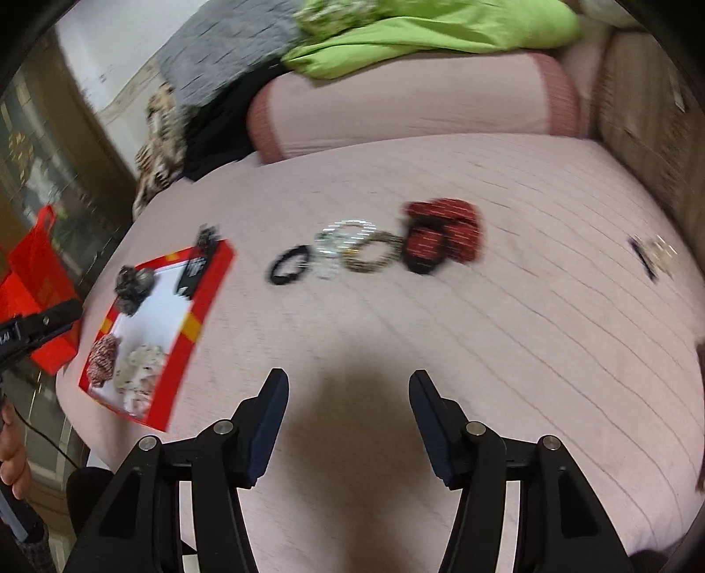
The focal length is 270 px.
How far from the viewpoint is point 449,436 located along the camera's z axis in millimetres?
73

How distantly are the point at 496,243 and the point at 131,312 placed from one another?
52.4 cm

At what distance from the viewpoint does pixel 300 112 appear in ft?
1.603

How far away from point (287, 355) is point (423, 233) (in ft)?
0.560

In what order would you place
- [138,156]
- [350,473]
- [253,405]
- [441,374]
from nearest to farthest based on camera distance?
[253,405], [350,473], [441,374], [138,156]

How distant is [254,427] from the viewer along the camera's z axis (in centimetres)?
7.7

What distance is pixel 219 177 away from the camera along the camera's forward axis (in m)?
0.595

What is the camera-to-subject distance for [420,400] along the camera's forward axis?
0.097m

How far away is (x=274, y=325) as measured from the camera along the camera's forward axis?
0.264 meters

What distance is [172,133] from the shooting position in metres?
0.608

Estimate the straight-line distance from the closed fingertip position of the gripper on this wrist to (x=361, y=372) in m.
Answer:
0.083

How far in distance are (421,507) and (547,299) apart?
0.195 m

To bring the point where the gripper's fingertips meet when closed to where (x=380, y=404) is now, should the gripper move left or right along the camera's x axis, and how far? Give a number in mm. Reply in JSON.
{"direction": "right", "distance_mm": 23}

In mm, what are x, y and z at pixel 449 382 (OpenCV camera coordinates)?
(75, 57, 184)

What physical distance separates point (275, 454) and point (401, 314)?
0.156 m

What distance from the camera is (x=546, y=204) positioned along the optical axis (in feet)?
0.826

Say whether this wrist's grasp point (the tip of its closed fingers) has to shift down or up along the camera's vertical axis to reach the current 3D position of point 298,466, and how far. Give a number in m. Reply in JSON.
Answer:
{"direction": "down", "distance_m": 0.083}

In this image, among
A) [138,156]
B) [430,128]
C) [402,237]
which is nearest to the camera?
[402,237]

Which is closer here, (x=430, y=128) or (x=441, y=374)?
(x=441, y=374)

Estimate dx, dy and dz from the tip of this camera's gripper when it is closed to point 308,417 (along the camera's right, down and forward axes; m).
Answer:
(-0.032, 0.052, 0.068)

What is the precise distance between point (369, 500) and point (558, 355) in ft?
0.579

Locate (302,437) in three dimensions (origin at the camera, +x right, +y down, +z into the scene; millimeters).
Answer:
(-35, 101, 187)

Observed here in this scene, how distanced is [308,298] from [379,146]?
1.160ft

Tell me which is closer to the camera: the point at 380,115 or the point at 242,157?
the point at 380,115

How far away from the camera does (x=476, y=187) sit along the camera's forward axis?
0.303 m

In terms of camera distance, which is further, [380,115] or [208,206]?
[208,206]

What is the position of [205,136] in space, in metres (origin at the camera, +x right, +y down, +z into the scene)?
(-0.413, -0.487, 0.594)
